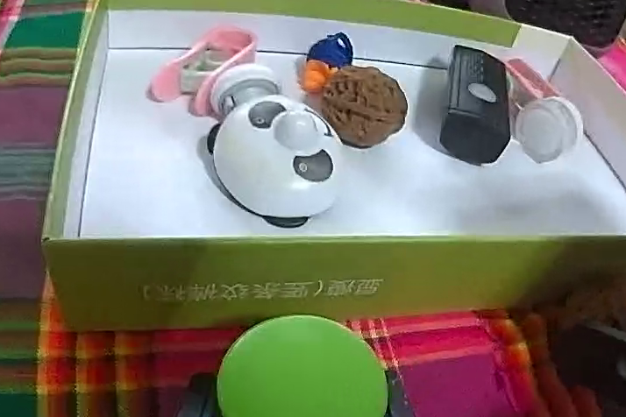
What width must the gripper clear to close on the white panda-faced toy?
=> 3.8 centimetres.
how far away is the brown wrinkled walnut at (364, 103) from the camera in this shot
=> 18.6 centimetres.
nearer the camera? the shallow green-and-white cardboard box or the white panda-faced toy
=> The shallow green-and-white cardboard box.
